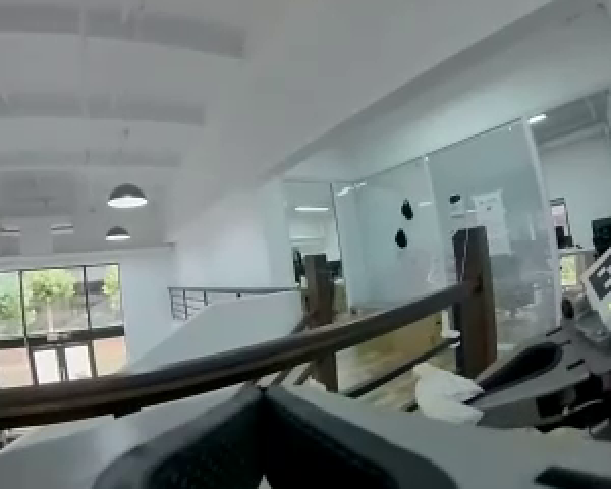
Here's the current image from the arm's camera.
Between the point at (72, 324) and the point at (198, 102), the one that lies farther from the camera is the point at (72, 324).
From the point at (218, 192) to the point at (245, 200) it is sixty-three centimetres.
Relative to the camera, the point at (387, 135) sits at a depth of three hundred forty-one centimetres.
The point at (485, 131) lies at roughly three hundred thirty-one centimetres from the camera.
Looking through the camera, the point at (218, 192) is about four hundred thirty centimetres away.
